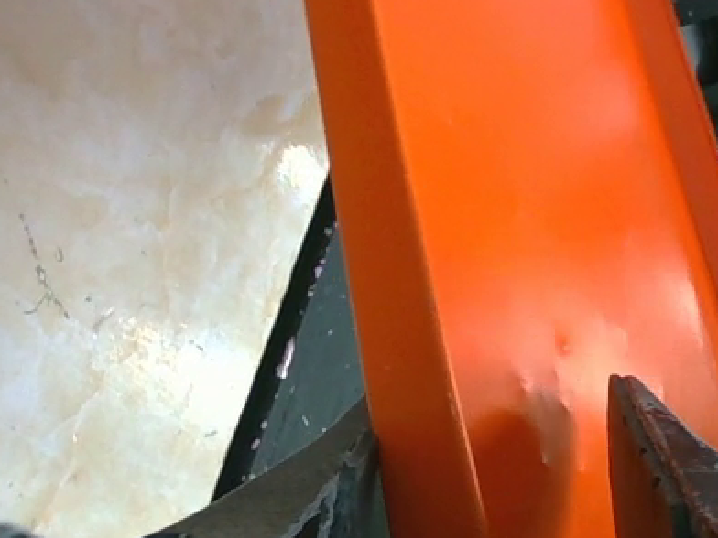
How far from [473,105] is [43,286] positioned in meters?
0.147

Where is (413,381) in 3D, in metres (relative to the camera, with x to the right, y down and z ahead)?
(0.008, 0.015, 0.108)

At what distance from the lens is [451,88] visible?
0.494 ft

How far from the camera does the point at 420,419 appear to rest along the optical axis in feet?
0.352

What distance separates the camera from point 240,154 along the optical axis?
1.021 ft

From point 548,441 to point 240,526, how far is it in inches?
2.77

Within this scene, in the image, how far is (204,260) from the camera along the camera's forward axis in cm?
29.6

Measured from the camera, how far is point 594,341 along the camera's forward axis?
161 mm

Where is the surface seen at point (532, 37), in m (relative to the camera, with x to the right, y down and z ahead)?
(0.041, -0.055, 0.183)

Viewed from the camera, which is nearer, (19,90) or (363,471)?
(363,471)

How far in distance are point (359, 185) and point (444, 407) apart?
0.034 metres

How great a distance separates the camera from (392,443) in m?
0.112

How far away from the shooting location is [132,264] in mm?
271

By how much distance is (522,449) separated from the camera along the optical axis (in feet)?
0.427

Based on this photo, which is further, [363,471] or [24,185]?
[24,185]

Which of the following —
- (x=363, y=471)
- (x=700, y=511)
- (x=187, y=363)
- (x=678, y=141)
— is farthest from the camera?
(x=187, y=363)

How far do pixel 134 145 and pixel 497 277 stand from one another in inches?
6.53

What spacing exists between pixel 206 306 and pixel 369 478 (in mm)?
200

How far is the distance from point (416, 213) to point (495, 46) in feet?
0.241

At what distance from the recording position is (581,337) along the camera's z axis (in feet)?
0.518

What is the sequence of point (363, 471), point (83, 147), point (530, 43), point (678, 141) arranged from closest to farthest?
point (363, 471)
point (530, 43)
point (678, 141)
point (83, 147)

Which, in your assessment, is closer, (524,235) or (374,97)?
(374,97)

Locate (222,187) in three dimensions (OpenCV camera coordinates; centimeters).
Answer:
(-4.8, -2.9, 30.3)
